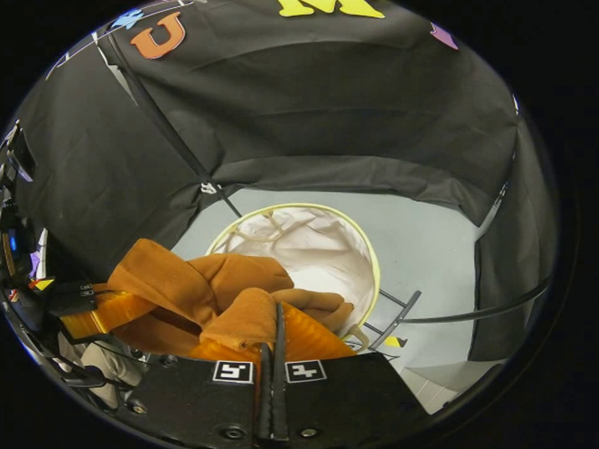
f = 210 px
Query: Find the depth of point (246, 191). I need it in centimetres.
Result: 127.3 cm.
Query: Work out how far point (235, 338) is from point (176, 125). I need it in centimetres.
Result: 117.0 cm.
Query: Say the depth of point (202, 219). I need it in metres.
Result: 1.178 m.
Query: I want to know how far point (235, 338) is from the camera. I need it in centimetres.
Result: 8.7 cm.
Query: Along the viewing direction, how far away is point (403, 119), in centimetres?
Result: 65.6 cm.
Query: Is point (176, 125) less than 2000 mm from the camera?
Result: Yep.
